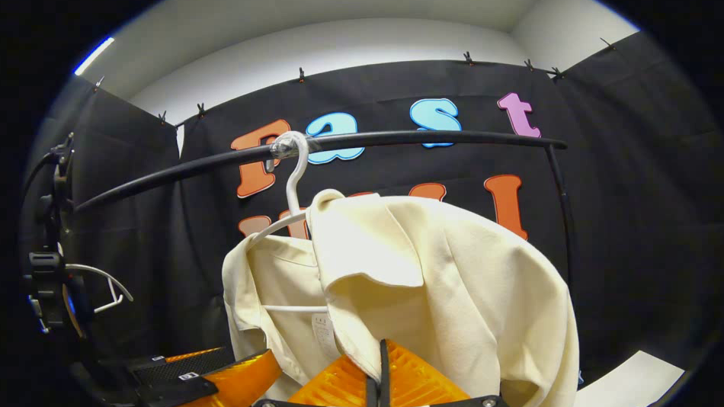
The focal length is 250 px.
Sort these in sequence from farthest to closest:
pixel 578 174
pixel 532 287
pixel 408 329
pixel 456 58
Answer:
pixel 456 58 → pixel 578 174 → pixel 408 329 → pixel 532 287

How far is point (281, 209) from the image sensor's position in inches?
34.60

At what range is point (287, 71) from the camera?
3.417 ft

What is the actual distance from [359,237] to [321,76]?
3.650 feet

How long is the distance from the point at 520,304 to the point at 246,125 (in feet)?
3.859

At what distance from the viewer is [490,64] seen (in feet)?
3.096

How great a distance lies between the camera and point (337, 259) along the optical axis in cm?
14.7

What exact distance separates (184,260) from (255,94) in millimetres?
932

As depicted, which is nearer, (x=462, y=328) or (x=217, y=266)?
(x=462, y=328)

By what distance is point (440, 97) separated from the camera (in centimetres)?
91.5

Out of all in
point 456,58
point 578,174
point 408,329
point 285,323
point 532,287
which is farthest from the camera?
point 456,58

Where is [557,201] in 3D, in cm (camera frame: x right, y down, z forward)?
(81.8, -4.0, 78.9)

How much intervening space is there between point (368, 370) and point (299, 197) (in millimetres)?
834

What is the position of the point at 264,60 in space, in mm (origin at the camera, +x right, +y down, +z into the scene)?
(-547, -930, 1073)

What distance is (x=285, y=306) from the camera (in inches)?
10.49

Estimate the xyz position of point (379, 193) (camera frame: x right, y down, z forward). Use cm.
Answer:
(6.4, -3.9, 86.8)

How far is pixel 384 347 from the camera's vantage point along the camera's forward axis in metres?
0.114

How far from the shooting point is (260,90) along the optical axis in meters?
1.022

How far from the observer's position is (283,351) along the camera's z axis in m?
0.204

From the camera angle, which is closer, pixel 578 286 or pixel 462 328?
pixel 462 328

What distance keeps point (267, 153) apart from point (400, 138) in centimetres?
14.8

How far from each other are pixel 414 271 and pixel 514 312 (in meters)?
0.077

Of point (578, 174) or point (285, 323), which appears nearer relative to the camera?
point (285, 323)
